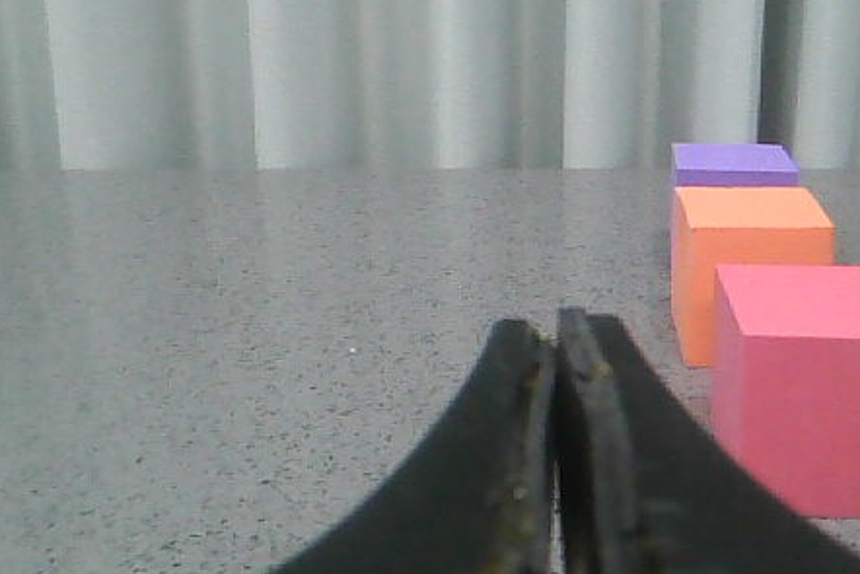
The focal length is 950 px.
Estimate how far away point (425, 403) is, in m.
0.37
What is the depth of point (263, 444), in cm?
34.0
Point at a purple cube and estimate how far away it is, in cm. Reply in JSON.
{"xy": [699, 166], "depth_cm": 48.6}
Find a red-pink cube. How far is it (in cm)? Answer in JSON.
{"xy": [829, 357], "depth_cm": 28.6}
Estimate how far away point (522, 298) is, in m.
0.47
